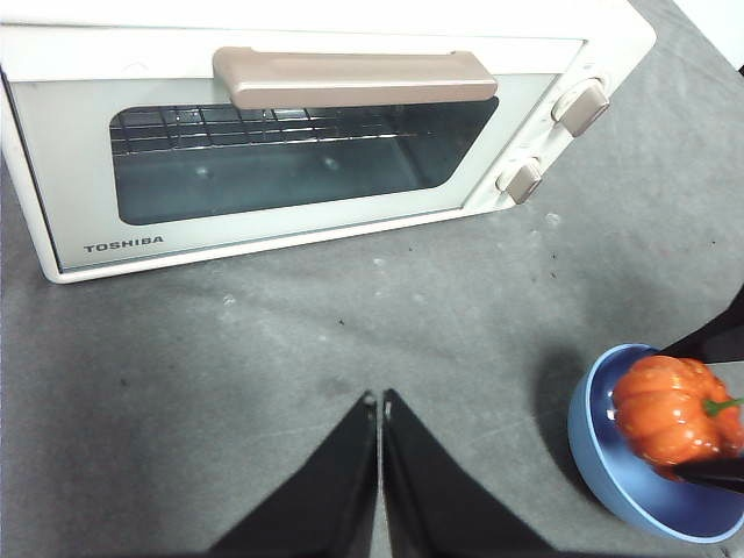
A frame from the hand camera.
Input: how far do I still have to push forward to be even with the pumpkin
[inches]
Output: 7.0
Input: Tell me the sideways distance I'd have to cover to line up with the pumpkin. [inches]
Output: right 7.0
Input: Would the hand remain short of the steamer following a 5.9 inches forward move along its axis? (Y/N)
Output: Y
Input: Give me the in-plane correction for aiming the gripper at the steamer. [inches]
Output: left 2.8 and up 1.1
